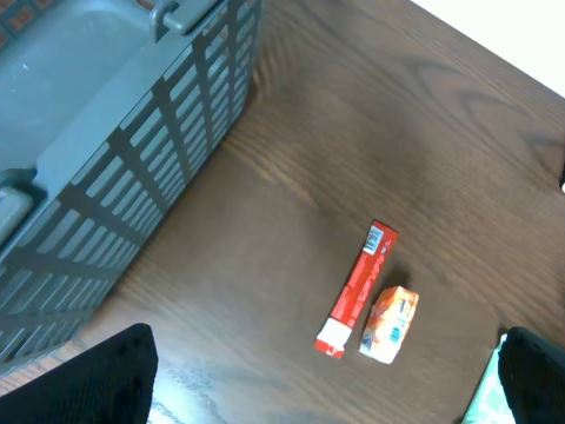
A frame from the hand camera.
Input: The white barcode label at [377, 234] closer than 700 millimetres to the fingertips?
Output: yep
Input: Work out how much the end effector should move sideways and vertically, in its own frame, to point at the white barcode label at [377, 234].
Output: right: 53 millimetres, down: 148 millimetres
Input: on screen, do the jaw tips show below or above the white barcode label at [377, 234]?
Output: below
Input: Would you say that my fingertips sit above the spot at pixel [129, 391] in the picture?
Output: yep
